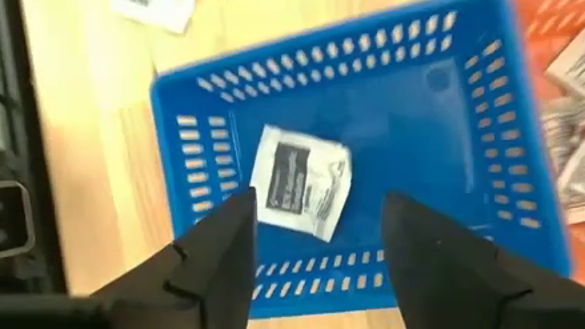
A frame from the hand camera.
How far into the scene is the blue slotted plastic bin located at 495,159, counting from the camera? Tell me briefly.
From the lens, the blue slotted plastic bin located at 495,159 is about 7.6 in away.
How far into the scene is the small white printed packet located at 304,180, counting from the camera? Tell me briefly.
From the lens, the small white printed packet located at 304,180 is about 9.0 in away.
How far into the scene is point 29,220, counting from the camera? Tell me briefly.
From the lens, point 29,220 is about 10.4 in away.
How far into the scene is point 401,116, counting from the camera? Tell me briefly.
From the lens, point 401,116 is about 8.6 in away.
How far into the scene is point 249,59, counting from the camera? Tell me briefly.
From the lens, point 249,59 is about 7.2 in away.
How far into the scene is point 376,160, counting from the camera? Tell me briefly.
From the lens, point 376,160 is about 8.8 in away.
